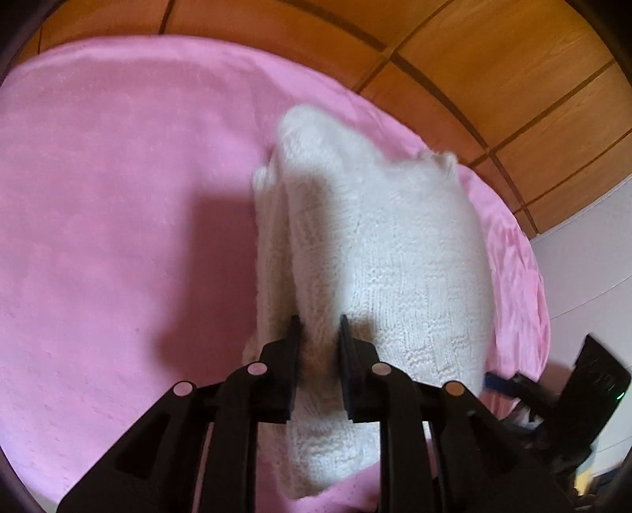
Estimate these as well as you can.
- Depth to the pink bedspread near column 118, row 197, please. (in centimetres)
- 12.5 cm
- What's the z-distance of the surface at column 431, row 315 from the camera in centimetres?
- 15.2 cm
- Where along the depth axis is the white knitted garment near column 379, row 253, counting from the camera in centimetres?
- 14.9 cm
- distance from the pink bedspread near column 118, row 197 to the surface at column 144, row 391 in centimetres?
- 13.1 cm
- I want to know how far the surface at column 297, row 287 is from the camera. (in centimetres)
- 12.2 cm
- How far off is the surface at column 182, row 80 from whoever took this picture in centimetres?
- 18.5 cm
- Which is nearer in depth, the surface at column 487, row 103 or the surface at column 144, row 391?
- the surface at column 144, row 391
